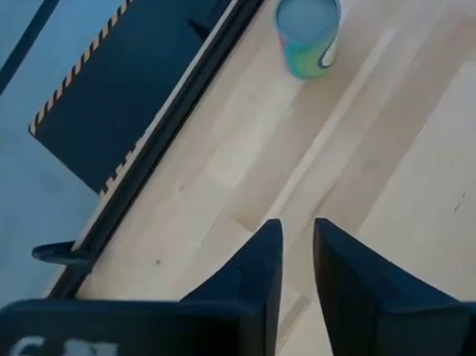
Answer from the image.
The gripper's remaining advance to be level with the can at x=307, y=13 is 26.5 cm.
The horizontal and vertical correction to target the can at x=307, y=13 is 3.3 cm right and 9.0 cm up.
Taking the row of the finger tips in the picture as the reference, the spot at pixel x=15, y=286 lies below it.
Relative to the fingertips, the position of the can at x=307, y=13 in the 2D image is higher.
